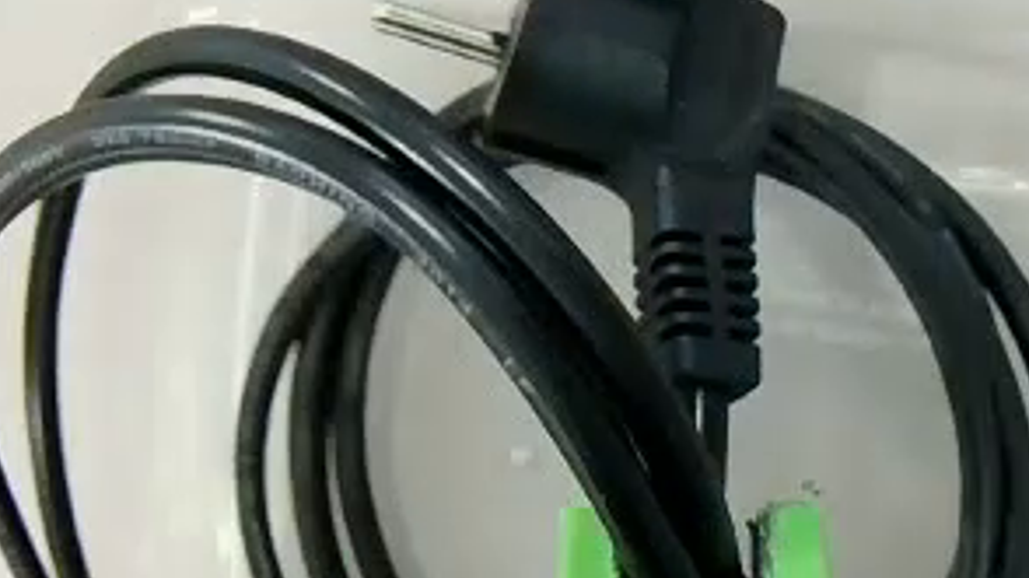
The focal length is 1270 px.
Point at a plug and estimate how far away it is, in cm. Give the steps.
Pixel: (631, 61)
Opposite edges: (563, 167), (761, 1)
Apparent span = √((761 - 563)² + (167 - 1)²) = 258 px
Actual span ≈ 3.4 cm
Distance = focal length × actual span / apparent span = 1270 × 3.4 / 258 = 16.7 cm
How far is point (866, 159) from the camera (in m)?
0.19
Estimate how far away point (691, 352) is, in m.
0.15
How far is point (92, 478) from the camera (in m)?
0.25
